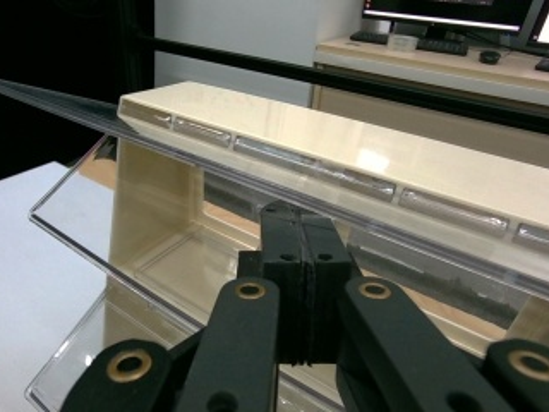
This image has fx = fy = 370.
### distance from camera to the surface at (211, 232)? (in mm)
That's 313 mm.

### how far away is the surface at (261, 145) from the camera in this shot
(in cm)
18.9 cm or so.

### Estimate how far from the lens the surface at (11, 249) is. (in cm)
It's roughly 46.9 cm from the lens.

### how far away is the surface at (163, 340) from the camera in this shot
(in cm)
The surface at (163, 340) sits about 24.3 cm away.

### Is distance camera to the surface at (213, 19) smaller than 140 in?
Yes

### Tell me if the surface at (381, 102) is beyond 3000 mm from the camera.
No

